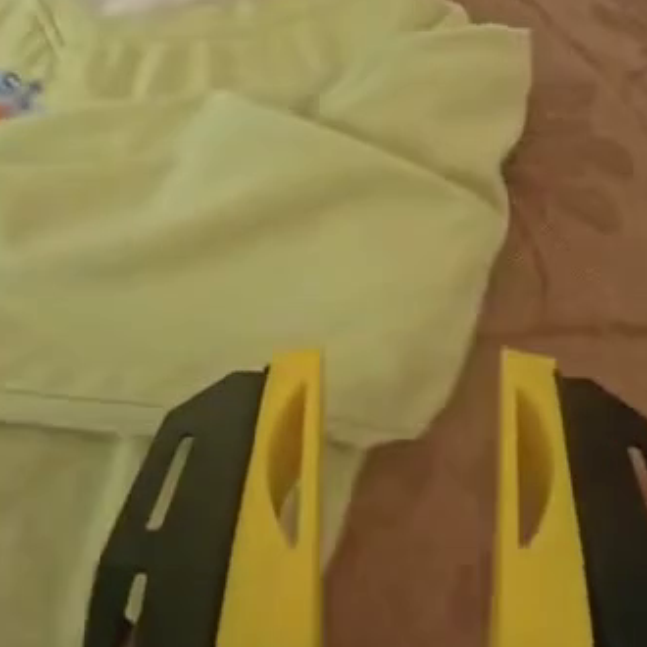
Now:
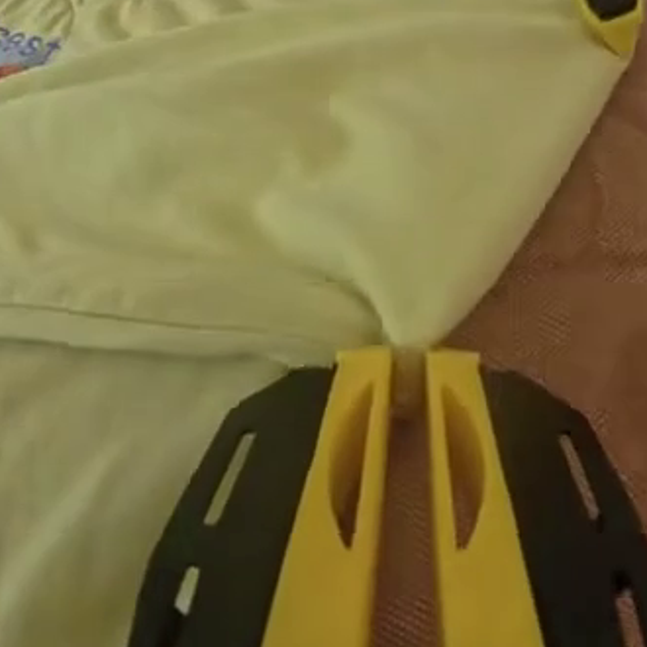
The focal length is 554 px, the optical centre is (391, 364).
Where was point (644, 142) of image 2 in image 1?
[574, 228]
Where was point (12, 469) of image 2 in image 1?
[57, 531]
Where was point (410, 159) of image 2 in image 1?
[410, 250]
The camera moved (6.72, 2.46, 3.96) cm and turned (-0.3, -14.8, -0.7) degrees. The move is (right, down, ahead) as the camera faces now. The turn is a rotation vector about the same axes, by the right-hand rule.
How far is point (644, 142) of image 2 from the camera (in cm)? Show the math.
Same point in image 1: (574, 228)
Lens distortion: too large to triangulate
Depth by eye ≈ 23.6 cm
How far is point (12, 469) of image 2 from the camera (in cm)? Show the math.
Same point in image 1: (57, 531)
Lens distortion: too large to triangulate
Depth by eye ≈ 18.8 cm
